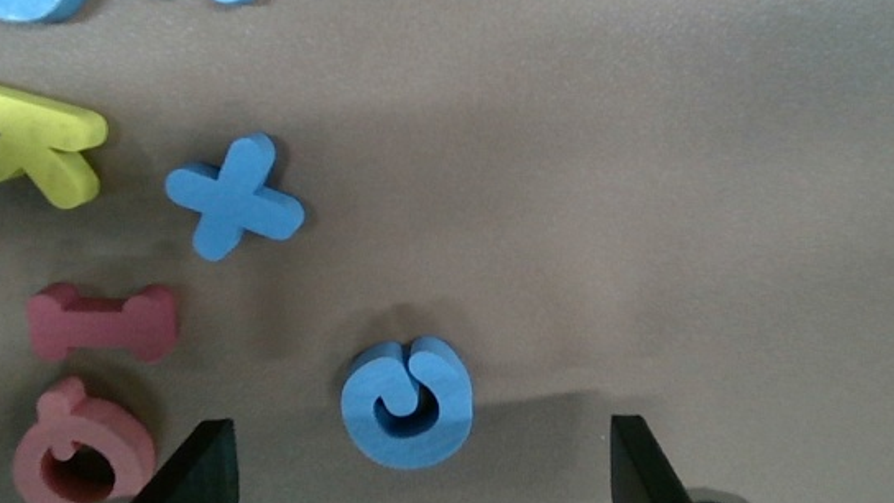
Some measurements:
Does the yellow letter near (27, 138) lie left or right of the jaws? left
Robot, how far up or down in your own frame do you need to shift to line up with the yellow letter near (27, 138) in mm? up: 75mm
The yellow letter near (27, 138) — depth in mm? around 138mm
